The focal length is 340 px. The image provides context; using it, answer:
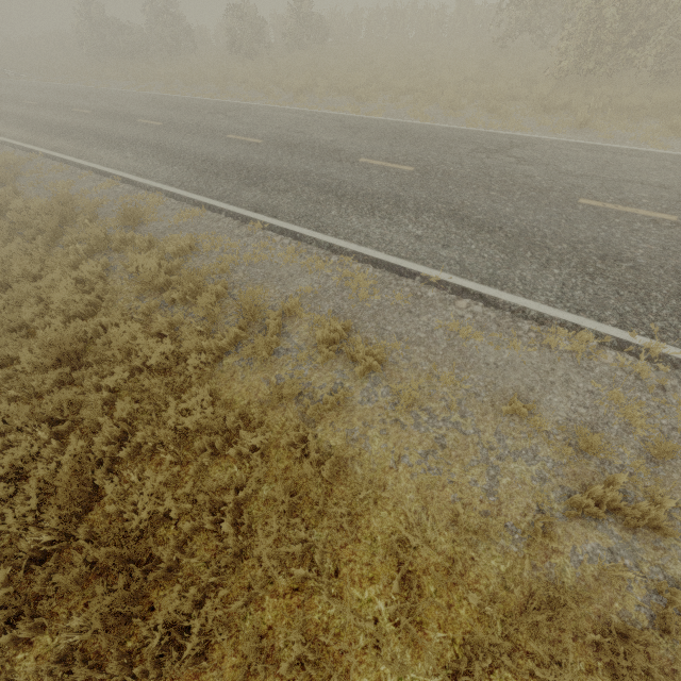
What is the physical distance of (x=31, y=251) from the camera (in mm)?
8492

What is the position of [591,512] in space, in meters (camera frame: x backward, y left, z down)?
(-3.81, -2.81, 1.93)

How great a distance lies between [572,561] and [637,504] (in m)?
0.95

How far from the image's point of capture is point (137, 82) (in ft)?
70.6

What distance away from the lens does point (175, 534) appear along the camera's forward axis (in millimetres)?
4434

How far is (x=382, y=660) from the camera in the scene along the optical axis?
10.4 ft

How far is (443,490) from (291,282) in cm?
487

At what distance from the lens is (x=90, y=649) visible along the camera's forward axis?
12.0 feet

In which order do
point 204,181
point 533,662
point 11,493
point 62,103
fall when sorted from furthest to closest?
point 62,103 > point 204,181 > point 11,493 > point 533,662

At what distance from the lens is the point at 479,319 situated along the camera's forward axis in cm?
601

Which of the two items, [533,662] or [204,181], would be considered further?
[204,181]

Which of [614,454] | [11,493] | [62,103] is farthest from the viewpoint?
[62,103]

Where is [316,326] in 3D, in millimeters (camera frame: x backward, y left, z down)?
(-6238, 439, -263)

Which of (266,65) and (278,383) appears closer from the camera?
(278,383)

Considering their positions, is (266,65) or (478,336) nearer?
(478,336)

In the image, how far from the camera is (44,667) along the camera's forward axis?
11.4 ft

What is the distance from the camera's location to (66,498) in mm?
4469

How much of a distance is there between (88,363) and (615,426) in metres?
8.72

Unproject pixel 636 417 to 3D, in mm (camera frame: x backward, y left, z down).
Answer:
(-4516, -3930, 1023)

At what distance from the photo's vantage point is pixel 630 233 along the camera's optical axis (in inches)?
264

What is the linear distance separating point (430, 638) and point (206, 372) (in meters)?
4.79

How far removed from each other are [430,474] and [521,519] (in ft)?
3.67

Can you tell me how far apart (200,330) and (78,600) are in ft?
13.7
